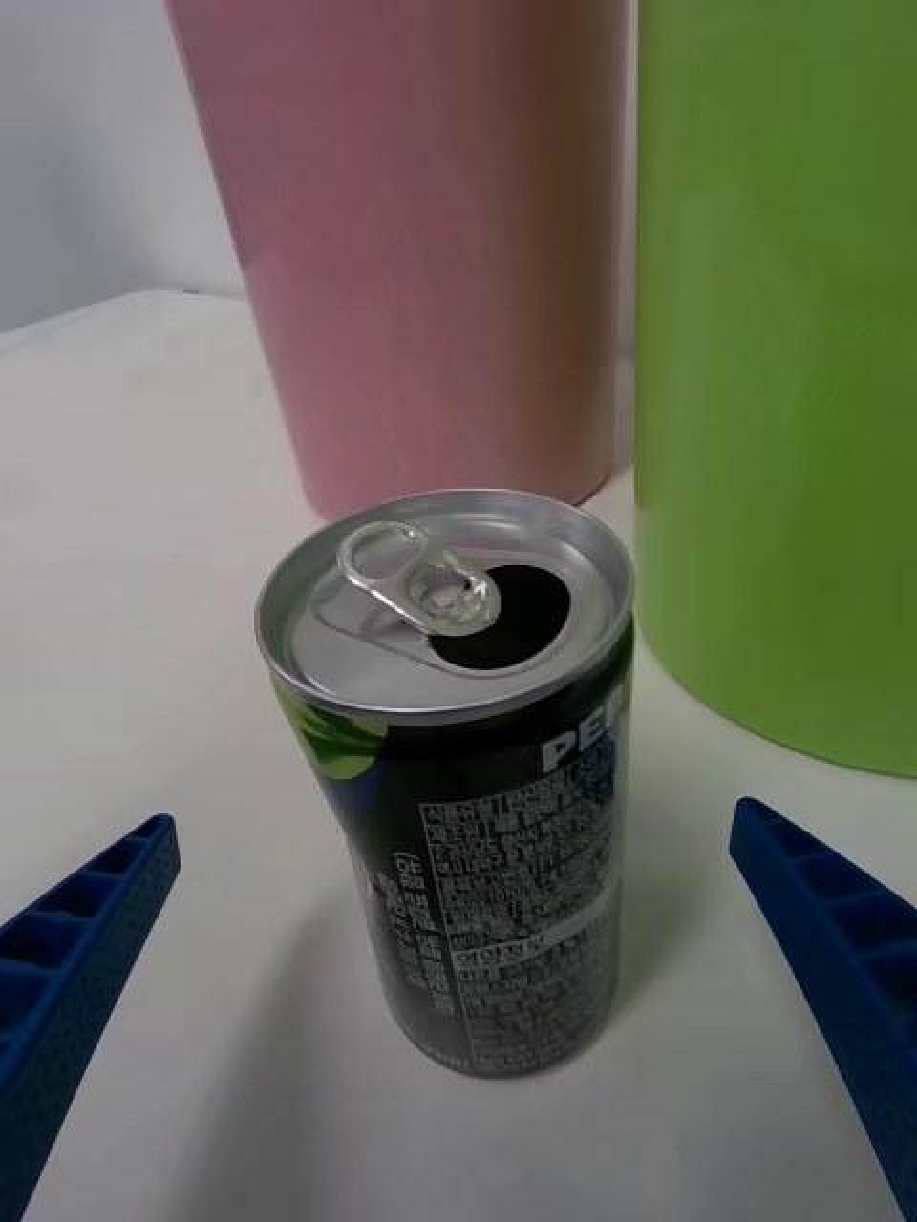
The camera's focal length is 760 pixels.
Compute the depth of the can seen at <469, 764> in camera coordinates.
Looks like 9 cm.
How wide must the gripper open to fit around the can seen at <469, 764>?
4 cm, roughly.
